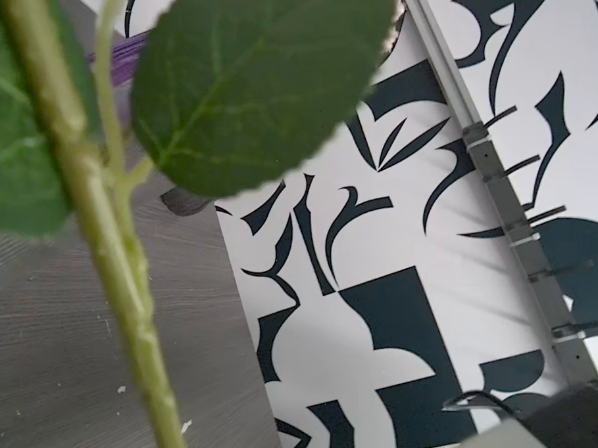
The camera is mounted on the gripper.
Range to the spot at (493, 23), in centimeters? I'd estimate 81.9cm.
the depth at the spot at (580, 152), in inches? Roughly 30.1in from the viewpoint.
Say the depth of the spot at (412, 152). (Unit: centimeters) 81.8cm from the camera.
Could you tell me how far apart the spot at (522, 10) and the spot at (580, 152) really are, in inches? Straight line: 9.4in.
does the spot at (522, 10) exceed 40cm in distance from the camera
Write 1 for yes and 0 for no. 1
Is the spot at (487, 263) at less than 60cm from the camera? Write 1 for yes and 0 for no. 0
